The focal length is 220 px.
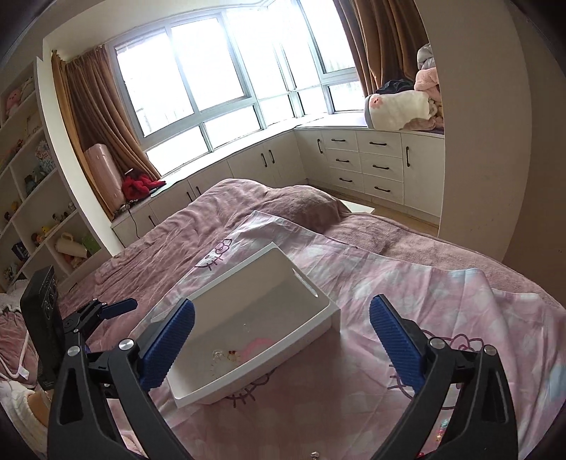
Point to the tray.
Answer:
[328, 318]

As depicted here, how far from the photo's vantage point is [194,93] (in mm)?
1768

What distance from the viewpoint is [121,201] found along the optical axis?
4.575ft

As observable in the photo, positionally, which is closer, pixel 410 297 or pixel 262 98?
pixel 410 297

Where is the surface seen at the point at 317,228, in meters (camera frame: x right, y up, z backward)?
(0.094, 0.018, -0.597)

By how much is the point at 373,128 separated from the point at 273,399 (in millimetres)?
1417

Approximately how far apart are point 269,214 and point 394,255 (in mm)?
361

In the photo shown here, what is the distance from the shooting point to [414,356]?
61 mm

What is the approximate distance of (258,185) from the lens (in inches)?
36.95

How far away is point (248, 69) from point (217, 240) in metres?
2.350

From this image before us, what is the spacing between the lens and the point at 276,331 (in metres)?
0.383

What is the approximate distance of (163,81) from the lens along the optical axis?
1.526 m

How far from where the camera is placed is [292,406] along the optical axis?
26.8cm

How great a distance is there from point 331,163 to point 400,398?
5.719ft

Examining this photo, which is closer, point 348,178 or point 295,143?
point 348,178

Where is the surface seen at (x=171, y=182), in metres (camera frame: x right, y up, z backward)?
(-0.904, 0.433, -1.569)

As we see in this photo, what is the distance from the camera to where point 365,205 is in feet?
5.383

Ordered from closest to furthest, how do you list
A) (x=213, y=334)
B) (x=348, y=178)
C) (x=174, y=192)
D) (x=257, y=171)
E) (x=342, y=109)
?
(x=213, y=334)
(x=174, y=192)
(x=348, y=178)
(x=257, y=171)
(x=342, y=109)
